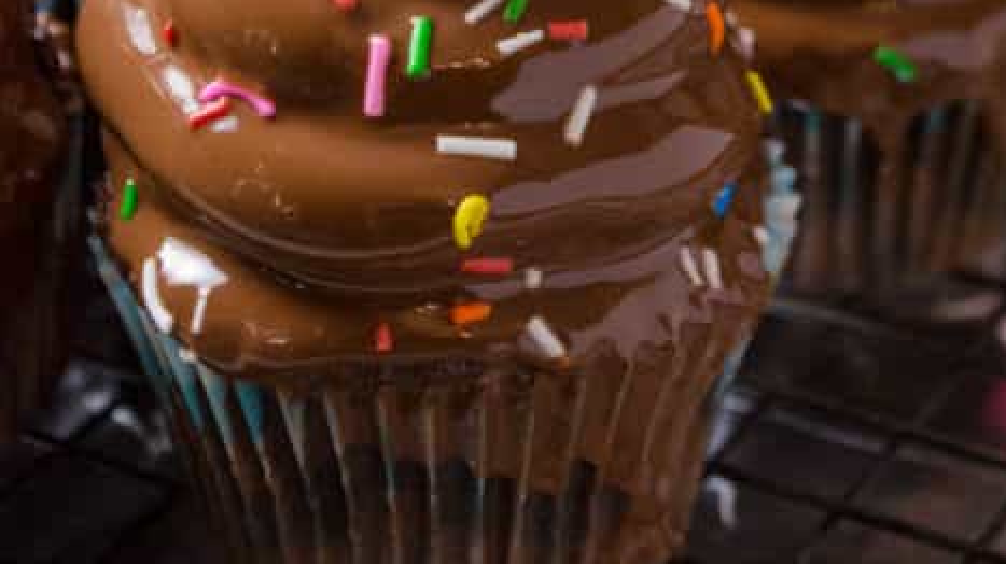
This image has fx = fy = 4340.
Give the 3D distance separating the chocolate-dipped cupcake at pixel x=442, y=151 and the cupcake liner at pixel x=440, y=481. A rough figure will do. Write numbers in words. forty-three millimetres
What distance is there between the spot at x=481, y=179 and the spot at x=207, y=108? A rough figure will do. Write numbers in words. twenty-eight millimetres
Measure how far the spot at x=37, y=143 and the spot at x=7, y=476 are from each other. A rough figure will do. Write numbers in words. forty-six millimetres
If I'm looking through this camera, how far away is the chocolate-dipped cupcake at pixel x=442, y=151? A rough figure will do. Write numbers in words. four hundred twenty-two millimetres
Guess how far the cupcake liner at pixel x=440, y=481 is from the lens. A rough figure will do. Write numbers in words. four hundred forty-six millimetres
